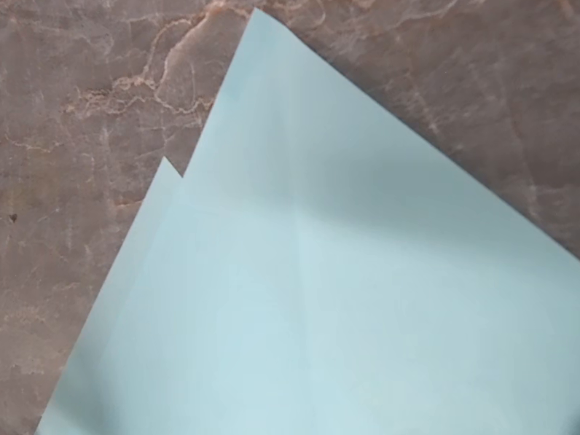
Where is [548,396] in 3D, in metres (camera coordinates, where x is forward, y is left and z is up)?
(0.095, -0.050, -0.032)

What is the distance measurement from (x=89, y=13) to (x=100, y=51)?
0.014 m

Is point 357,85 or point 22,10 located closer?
point 357,85

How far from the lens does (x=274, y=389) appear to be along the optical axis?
13.5 centimetres

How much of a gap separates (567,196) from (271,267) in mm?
71

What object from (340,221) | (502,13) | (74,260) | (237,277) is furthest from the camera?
(74,260)

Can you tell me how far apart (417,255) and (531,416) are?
36mm

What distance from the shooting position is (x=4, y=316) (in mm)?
225

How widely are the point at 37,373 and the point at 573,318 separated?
203 millimetres

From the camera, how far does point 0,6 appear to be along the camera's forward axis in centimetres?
20.7

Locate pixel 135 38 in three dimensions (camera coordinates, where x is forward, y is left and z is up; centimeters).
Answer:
(15.8, 5.0, 5.4)

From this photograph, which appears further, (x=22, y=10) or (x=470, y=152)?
(x=22, y=10)

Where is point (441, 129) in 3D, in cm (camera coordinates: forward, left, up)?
(10.3, -3.2, 1.7)

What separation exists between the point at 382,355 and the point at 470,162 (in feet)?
0.151

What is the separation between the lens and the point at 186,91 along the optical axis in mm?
146

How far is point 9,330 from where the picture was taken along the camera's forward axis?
0.223 metres

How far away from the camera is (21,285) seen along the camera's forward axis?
0.213 meters

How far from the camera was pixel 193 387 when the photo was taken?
153mm

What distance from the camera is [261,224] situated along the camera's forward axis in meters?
0.133

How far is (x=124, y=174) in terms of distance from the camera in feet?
0.544

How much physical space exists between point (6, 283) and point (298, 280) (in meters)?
0.159

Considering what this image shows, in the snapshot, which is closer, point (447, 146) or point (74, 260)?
point (447, 146)

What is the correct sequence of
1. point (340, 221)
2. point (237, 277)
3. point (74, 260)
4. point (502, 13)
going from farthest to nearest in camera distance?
point (74, 260)
point (237, 277)
point (340, 221)
point (502, 13)
